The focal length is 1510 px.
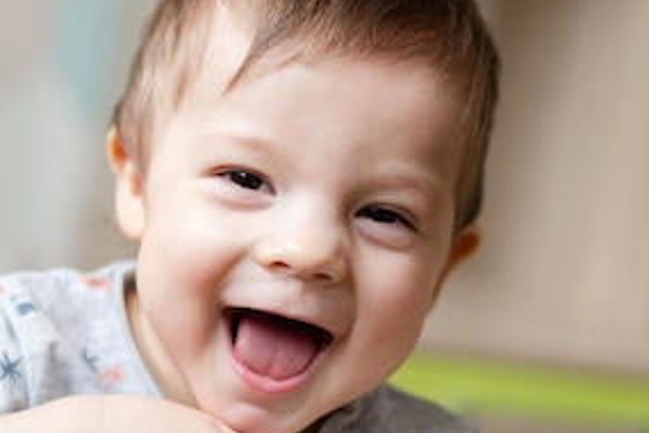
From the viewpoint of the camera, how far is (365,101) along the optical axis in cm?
68

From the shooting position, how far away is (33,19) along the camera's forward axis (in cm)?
179

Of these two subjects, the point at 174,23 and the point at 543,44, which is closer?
the point at 174,23

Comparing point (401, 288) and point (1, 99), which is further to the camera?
point (1, 99)

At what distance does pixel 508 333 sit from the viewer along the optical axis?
5.03 feet

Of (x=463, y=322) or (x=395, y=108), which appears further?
(x=463, y=322)

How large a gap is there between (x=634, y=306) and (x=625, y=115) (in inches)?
8.9

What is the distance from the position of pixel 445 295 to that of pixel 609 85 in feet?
1.03

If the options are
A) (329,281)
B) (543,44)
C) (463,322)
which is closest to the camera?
(329,281)

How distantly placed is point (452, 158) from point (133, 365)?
8.3 inches

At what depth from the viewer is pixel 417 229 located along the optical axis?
72 centimetres

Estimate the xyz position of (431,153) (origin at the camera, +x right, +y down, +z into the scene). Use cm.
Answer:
(5, -3, 71)

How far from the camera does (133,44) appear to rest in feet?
5.04

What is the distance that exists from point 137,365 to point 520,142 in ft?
3.89

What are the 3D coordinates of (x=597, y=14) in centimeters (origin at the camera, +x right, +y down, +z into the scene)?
(33, -24, 184)

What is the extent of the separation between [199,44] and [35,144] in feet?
3.64

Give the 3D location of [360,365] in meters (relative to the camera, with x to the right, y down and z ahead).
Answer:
(0.02, 0.07, 0.71)

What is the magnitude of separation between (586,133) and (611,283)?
19 cm

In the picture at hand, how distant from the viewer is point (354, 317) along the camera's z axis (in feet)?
2.30

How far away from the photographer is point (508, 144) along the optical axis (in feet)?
6.35

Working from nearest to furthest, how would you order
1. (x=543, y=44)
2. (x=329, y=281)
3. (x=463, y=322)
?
(x=329, y=281)
(x=463, y=322)
(x=543, y=44)

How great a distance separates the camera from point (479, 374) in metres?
1.48

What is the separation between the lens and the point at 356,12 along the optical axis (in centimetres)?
70
